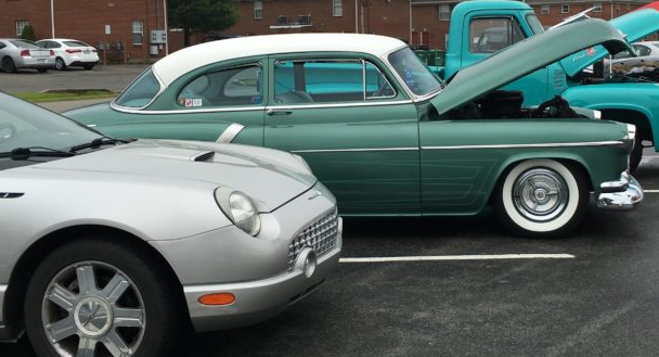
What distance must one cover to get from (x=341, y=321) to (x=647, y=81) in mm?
5818

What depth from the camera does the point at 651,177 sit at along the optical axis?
33.1 feet

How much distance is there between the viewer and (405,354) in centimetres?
442

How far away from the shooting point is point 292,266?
4.16 meters

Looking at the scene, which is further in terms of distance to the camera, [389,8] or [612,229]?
[389,8]

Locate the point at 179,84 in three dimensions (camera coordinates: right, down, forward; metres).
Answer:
(-1.23, -0.78, 7.24)

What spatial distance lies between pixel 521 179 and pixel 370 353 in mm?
2910

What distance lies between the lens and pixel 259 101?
7.14 m

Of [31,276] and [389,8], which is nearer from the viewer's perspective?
[31,276]

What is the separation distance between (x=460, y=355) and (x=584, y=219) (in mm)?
3726

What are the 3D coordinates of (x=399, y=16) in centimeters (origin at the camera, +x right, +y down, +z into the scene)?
(561, -1296, 7066)

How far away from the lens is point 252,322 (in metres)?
4.06

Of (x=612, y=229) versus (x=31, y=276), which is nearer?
(x=31, y=276)

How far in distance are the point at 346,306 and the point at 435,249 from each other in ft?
5.53

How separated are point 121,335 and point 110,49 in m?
48.7

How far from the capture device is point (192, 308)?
3.94 meters

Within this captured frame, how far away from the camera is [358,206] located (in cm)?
688

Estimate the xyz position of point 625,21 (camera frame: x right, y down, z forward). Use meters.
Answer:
(3.62, -1.92, 10.76)

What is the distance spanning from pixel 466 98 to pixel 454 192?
2.40ft

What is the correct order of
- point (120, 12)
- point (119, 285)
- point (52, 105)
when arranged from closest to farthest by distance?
point (119, 285), point (52, 105), point (120, 12)

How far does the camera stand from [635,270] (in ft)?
19.6

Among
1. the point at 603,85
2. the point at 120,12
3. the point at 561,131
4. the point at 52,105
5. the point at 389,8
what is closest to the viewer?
the point at 561,131

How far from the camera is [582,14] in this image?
8.23 metres
